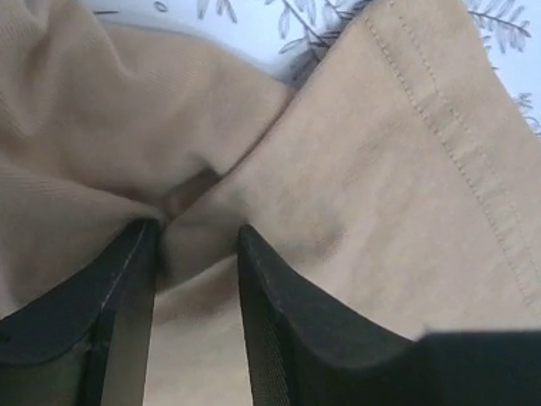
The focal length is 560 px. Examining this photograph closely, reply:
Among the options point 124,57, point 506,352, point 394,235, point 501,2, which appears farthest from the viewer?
point 394,235

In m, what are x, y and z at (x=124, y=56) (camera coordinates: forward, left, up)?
(0.124, 0.034, 0.034)

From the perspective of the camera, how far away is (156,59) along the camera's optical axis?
126 mm

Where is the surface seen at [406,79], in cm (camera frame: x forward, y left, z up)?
(15.0, -3.5, 3.3)

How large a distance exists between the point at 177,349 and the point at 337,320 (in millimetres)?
105

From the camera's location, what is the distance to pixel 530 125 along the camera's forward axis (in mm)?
174

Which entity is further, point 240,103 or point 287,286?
point 240,103

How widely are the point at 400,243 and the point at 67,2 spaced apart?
0.392 ft

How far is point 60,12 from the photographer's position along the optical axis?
11.4cm

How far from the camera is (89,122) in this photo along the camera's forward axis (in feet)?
0.426

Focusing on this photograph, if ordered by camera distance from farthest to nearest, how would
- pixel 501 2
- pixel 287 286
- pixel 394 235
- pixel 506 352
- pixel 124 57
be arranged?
1. pixel 394 235
2. pixel 501 2
3. pixel 124 57
4. pixel 287 286
5. pixel 506 352

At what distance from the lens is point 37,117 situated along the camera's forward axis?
12.4 centimetres

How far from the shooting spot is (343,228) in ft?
0.550

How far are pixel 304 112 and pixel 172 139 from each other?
0.113ft

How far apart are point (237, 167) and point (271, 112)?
0.017 metres

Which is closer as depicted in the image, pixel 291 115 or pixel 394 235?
pixel 291 115

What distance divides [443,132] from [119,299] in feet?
0.355

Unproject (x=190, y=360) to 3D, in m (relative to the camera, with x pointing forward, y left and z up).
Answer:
(0.182, 0.026, -0.051)

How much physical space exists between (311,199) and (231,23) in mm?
54

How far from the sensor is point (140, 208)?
0.143 m

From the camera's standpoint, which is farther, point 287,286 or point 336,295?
point 336,295

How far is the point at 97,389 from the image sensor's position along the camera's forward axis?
70 mm

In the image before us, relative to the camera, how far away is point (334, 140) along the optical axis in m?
0.151
